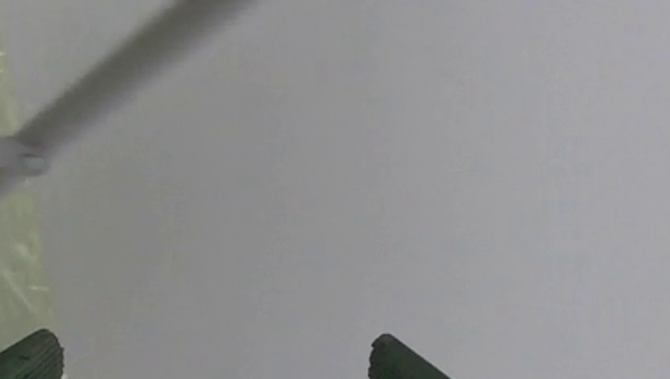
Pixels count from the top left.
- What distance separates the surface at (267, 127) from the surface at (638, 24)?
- The distance is about 10.0 in.
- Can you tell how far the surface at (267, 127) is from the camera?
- It's 19.6 in away.
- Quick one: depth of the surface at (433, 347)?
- The depth is 19.9 in.
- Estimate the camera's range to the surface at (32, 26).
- Around 19.2 in.
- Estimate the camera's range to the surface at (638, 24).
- Approximately 19.8 in.
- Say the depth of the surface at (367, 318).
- That's 19.8 in.
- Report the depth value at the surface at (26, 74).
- About 19.2 in.
